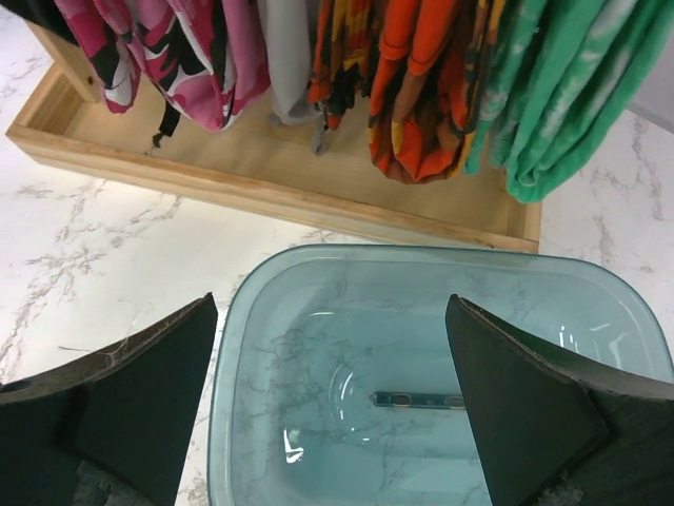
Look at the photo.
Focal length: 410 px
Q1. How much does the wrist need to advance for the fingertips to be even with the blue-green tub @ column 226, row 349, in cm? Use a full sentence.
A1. Counting only the direction the gripper points, the blue-green tub @ column 226, row 349 is ahead of the jaw tips by 7.5 cm.

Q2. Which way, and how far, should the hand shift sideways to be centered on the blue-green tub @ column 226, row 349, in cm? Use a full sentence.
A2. The lateral move that lines the hand up with the blue-green tub @ column 226, row 349 is 8.4 cm to the left.

